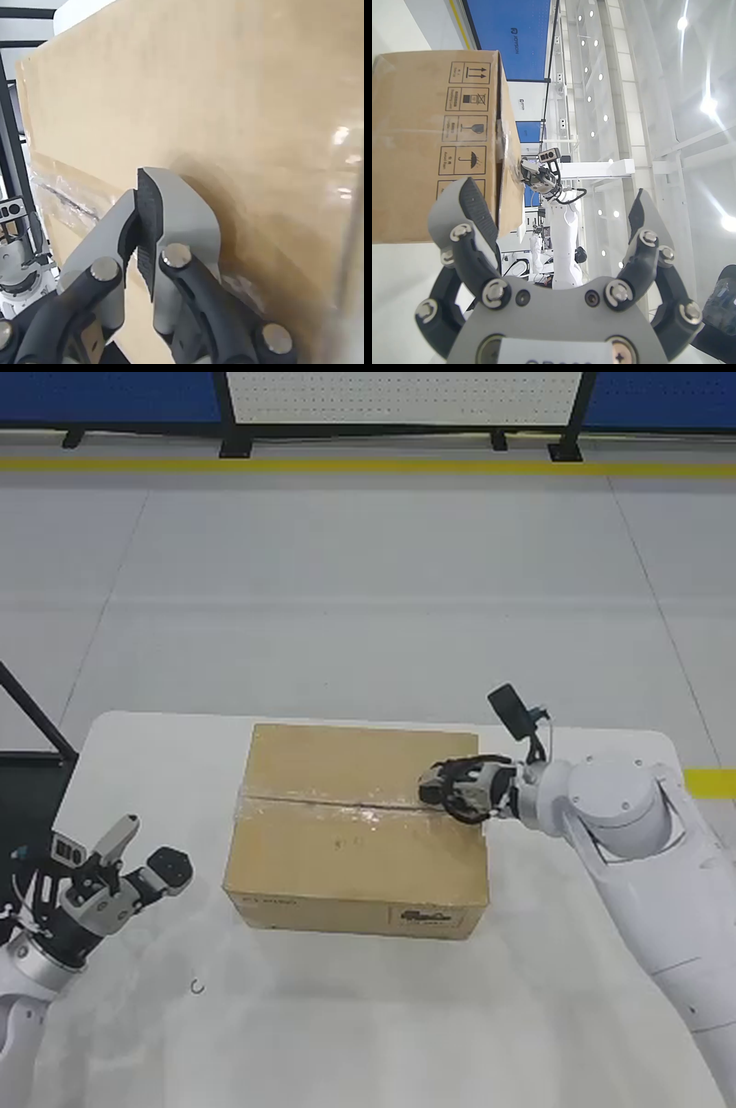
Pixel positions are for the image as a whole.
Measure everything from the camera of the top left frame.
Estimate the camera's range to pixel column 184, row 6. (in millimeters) Depth: 99 mm.
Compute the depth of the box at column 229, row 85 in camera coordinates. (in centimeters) 9.4 cm or so.
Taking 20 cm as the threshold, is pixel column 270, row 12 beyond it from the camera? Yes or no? No
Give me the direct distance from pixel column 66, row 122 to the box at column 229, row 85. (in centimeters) Best guess: 13.8 cm.
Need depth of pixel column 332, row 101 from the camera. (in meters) 0.073 m.
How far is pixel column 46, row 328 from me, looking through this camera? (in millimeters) Roughly 64 mm from the viewpoint.
